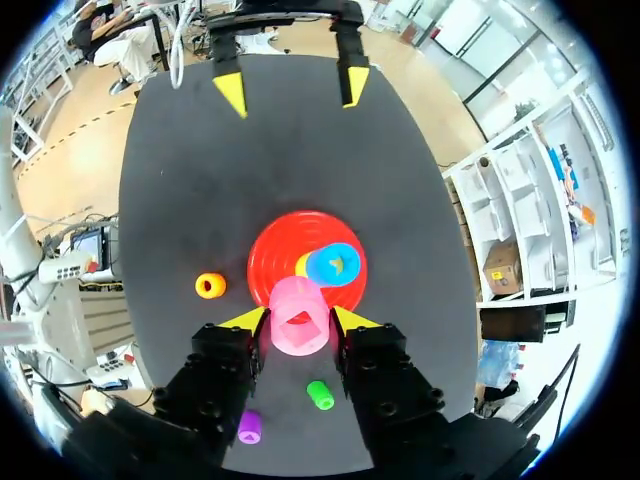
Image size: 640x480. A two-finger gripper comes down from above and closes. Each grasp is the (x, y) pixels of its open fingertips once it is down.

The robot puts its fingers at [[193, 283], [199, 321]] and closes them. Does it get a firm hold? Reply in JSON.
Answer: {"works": false, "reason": "slips"}

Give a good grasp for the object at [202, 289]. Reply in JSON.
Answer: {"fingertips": [[210, 266], [215, 304]]}

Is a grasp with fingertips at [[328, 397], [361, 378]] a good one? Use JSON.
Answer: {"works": false, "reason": "finger_hits_object"}

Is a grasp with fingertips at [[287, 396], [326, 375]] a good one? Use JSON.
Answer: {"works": false, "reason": "slips"}

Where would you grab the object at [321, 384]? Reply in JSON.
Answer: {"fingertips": [[305, 401], [334, 386]]}

